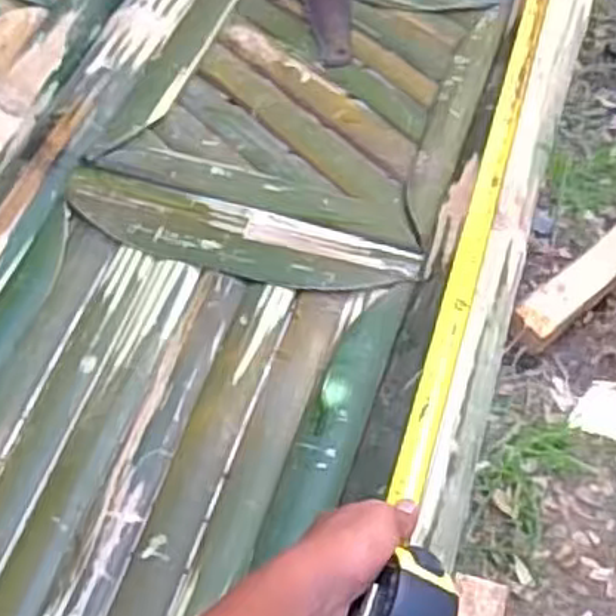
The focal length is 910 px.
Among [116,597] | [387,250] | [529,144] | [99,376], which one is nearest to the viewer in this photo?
[116,597]

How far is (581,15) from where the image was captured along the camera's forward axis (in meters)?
1.085

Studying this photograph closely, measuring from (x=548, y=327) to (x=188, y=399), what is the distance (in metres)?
0.359

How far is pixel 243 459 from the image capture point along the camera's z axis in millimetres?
728

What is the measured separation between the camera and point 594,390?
0.885 meters

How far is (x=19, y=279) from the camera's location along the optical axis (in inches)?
32.47

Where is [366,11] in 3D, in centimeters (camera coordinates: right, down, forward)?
(6.5, -33.9, 106.4)

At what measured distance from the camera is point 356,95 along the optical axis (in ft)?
3.251

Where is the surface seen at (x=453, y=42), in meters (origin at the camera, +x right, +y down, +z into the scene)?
(0.160, -0.293, 1.033)

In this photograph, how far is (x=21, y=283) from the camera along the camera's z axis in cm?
82.2

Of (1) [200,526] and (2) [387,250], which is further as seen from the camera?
(2) [387,250]

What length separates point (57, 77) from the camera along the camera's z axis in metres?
1.025

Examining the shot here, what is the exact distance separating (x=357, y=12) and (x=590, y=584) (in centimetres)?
66.6

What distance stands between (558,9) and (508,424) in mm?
496

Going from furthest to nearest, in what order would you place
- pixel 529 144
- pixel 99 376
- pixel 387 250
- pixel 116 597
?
pixel 529 144, pixel 387 250, pixel 99 376, pixel 116 597

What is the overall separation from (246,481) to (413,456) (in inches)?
6.52

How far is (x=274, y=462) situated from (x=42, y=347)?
0.236 meters

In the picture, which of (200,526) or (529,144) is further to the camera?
(529,144)

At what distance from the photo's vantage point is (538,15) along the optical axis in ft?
3.161

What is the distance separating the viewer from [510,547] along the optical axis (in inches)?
30.24

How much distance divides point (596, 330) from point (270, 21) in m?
0.494

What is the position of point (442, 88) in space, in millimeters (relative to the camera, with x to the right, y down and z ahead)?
(141, -233, 992)

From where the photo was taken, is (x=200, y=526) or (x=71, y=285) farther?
(x=71, y=285)
